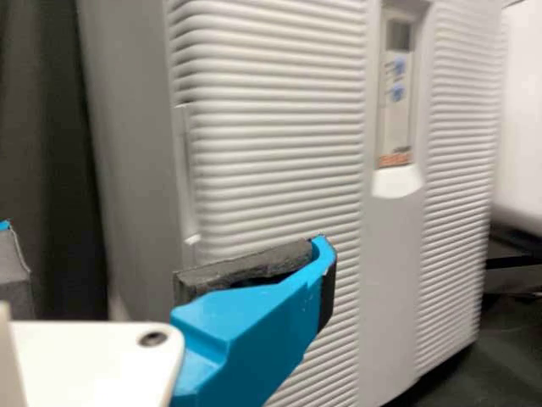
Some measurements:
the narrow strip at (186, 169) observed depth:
9.1 in
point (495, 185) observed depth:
16.4 in
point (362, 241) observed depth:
11.2 in
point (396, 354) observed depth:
13.0 in
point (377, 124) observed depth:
10.9 in
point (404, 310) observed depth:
13.0 in
